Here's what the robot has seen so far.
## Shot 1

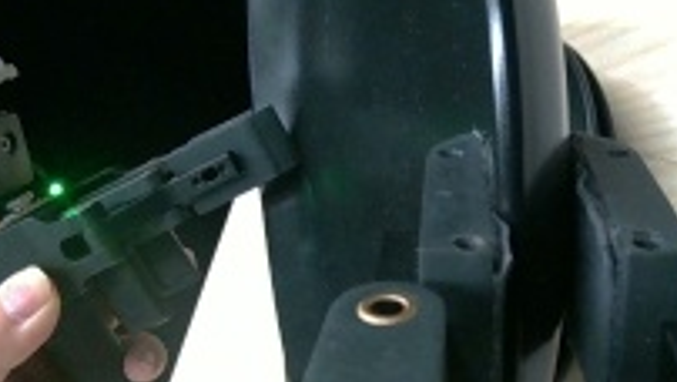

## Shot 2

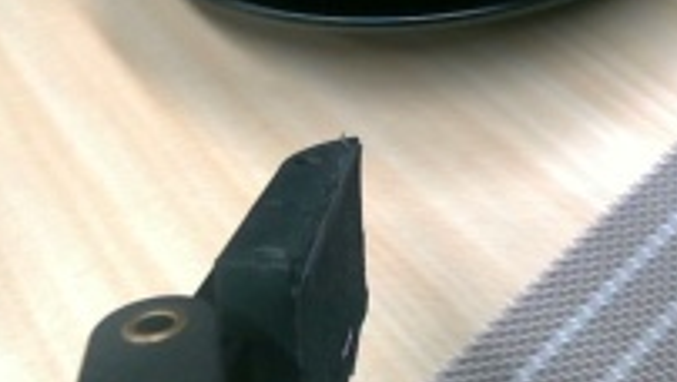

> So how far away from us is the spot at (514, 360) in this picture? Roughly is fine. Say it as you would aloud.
Fifteen centimetres.
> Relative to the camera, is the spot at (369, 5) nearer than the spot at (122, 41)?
Yep.
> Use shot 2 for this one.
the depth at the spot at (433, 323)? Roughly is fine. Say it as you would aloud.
Sixteen centimetres.
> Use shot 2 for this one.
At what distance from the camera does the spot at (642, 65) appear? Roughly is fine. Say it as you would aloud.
Eighteen centimetres.
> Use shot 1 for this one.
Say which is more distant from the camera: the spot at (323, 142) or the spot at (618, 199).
The spot at (323, 142).
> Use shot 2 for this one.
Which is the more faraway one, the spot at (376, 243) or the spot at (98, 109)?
The spot at (98, 109).
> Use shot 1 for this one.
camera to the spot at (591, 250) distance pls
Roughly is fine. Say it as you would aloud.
Eight centimetres.
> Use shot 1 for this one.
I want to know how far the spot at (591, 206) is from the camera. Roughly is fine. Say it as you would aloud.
Eight centimetres.
